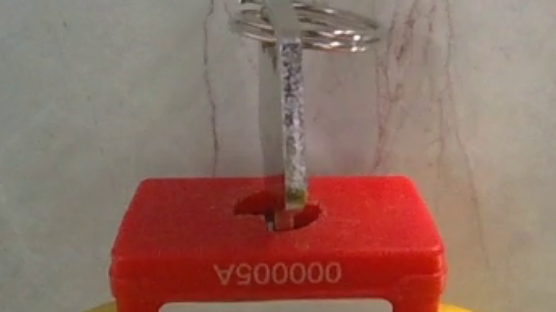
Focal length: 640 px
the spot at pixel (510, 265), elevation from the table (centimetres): 0.0
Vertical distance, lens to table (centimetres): 9.5
